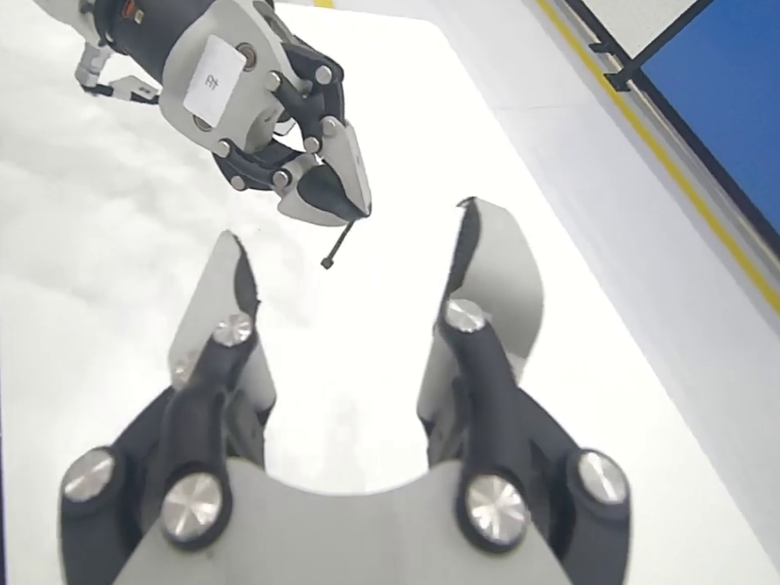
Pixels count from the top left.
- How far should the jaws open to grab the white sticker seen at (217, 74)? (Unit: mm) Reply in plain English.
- For the white sticker seen at (217, 74), the width is 21 mm.
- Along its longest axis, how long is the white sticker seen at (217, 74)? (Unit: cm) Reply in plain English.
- The estimated length of the white sticker seen at (217, 74) is 3.7 cm.
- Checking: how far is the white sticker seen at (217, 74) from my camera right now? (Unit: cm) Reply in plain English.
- The camera is separated from the white sticker seen at (217, 74) by 18.4 cm.
